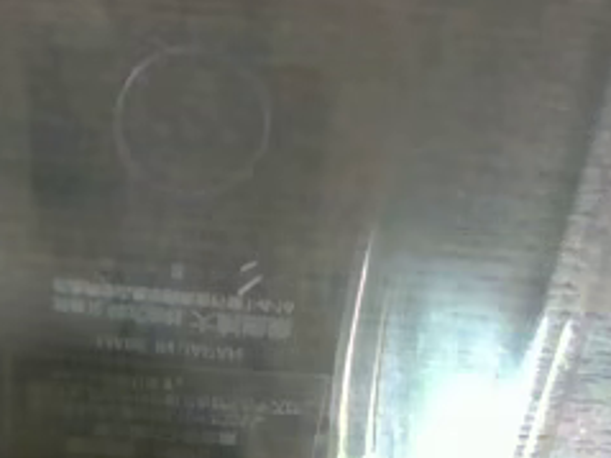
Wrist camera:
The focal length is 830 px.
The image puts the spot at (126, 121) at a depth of 11 cm.
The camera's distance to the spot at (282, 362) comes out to 13 cm.
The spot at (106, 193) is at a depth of 12 cm.
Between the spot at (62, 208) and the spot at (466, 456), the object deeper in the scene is the spot at (466, 456).
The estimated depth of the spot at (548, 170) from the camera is 12 cm.
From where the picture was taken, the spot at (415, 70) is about 12 cm away.
